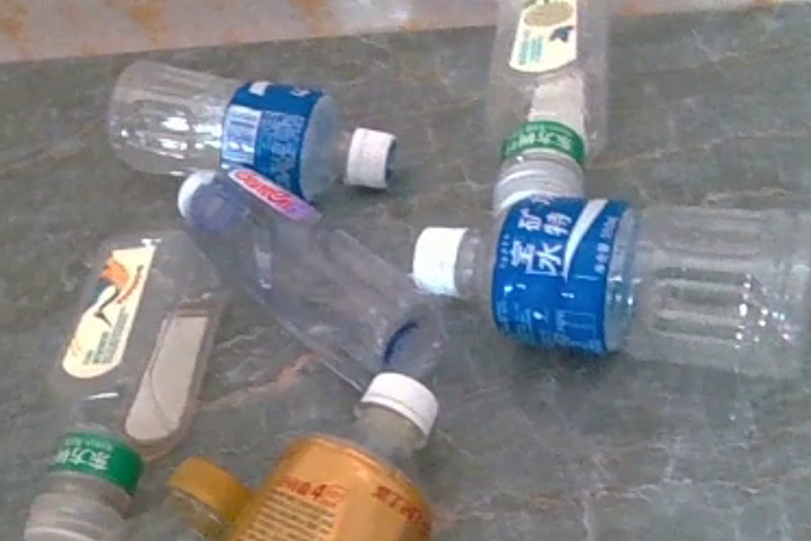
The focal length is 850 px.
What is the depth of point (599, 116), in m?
0.414
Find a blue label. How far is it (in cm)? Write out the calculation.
Pixel: (557, 242)
Edges: (545, 347), (566, 198)
Size in pixels = √((566 − 545)² + (347 − 198)²) = 150 px
Actual size ≈ 6.1 cm
Depth = focal length × actual size ÷ size in pixels = 850 × 6.1 ÷ 150 = 34.6 cm
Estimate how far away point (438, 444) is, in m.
0.373
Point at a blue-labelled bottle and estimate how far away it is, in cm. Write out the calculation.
Pixel: (179, 122)
Edges: (109, 109), (391, 158)
Size in pixels = √((391 − 109)² + (158 − 109)²) = 286 px
Actual size ≈ 16.1 cm
Depth = focal length × actual size ÷ size in pixels = 850 × 16.1 ÷ 286 = 47.8 cm
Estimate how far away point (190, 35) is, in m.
0.646
